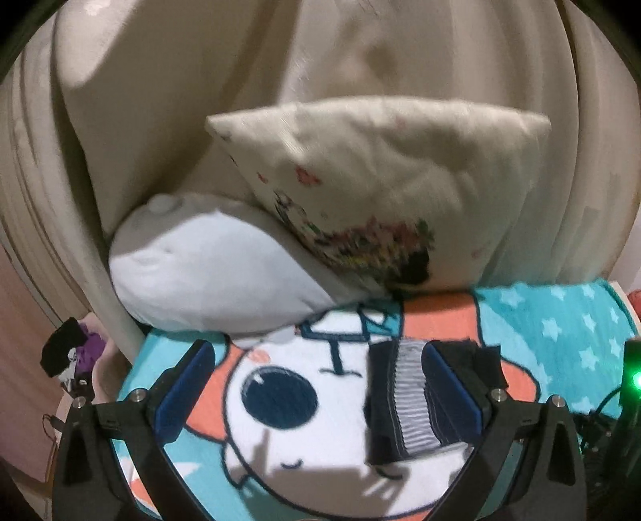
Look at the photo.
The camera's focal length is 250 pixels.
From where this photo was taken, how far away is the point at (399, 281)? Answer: ~33.1 cm
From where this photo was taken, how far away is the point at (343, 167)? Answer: ~21.3 cm
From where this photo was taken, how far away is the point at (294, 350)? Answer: ~33.8 cm
